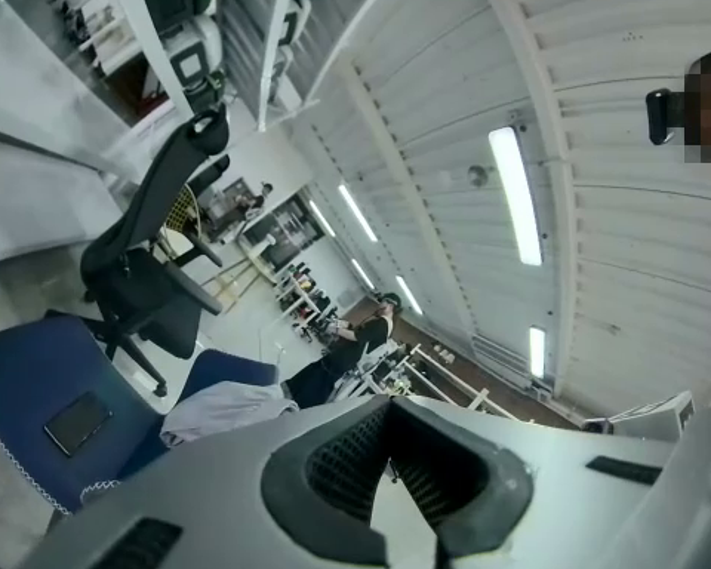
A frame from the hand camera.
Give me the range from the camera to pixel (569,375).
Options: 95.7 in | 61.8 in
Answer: 95.7 in
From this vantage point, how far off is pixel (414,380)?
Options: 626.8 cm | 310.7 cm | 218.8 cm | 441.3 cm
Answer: 441.3 cm
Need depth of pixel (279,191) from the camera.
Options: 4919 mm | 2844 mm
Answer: 4919 mm
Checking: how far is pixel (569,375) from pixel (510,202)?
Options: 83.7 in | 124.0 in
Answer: 124.0 in
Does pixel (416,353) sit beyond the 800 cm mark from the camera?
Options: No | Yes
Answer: No
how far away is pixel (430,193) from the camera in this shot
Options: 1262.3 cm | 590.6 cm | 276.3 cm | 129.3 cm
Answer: 276.3 cm
